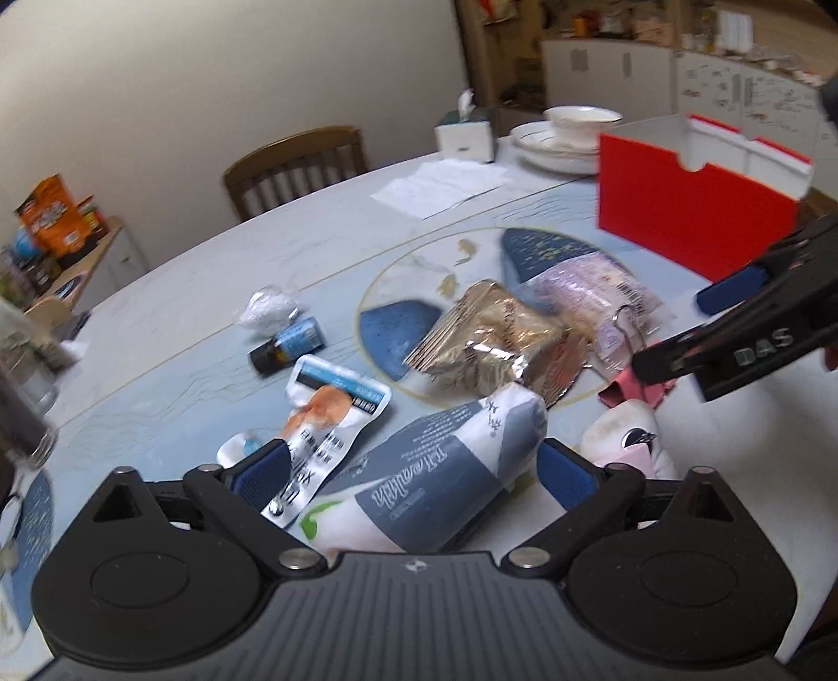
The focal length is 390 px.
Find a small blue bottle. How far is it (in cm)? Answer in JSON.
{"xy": [291, 343], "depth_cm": 30.1}
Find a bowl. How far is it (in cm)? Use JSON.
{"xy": [566, 136], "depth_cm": 48.0}
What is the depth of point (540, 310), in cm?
27.1
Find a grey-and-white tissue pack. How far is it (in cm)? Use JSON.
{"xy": [435, 472], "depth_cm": 14.1}
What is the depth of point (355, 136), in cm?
106.6
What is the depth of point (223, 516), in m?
0.07
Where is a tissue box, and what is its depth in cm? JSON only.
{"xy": [466, 131], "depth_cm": 55.8}
